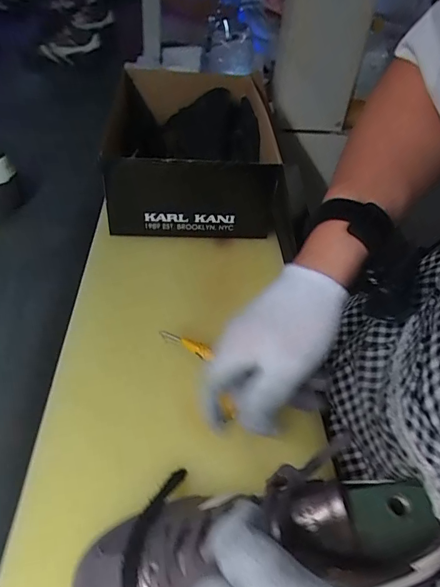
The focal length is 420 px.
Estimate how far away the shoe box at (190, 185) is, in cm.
70.2
